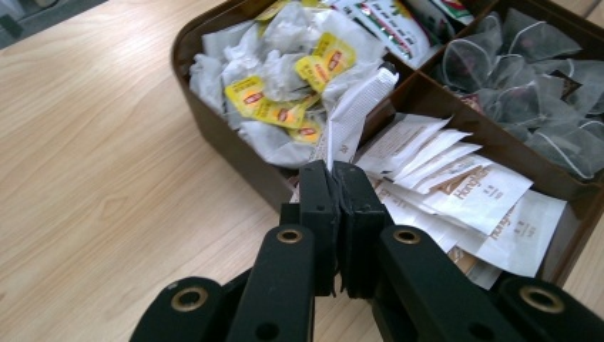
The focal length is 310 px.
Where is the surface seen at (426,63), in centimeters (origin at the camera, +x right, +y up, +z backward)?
(8.6, 7.5, -21.3)

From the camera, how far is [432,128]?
0.679ft

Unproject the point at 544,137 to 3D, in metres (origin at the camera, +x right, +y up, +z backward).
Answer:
(0.158, 0.022, -0.200)

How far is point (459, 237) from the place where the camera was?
0.584 ft

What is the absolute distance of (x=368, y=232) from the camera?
0.260 feet

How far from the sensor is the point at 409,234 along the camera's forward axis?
0.074m

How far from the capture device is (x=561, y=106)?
0.206 m

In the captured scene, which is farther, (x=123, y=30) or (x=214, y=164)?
(x=123, y=30)

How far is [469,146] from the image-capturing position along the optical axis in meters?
0.203

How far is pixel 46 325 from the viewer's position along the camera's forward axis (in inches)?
6.99

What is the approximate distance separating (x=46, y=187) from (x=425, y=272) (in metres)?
0.255

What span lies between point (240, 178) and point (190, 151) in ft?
0.147

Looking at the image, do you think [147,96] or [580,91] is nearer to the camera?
[580,91]

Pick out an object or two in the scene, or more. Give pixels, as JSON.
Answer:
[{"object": "long white crinkled sachet", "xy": [353, 113]}]

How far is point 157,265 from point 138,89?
0.488ft

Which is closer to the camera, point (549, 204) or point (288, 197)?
point (288, 197)

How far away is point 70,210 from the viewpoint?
20.8 cm

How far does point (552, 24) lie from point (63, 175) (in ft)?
1.227
